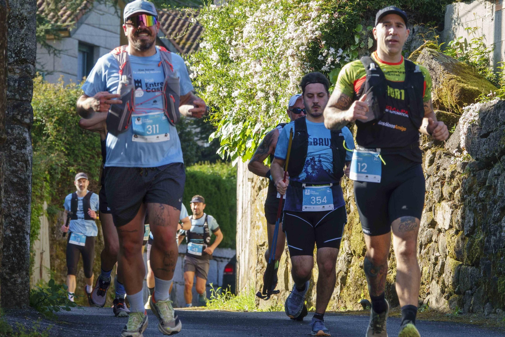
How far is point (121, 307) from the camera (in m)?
22.245
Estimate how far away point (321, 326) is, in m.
21.244
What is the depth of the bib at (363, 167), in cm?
1710.0
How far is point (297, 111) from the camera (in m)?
23.627
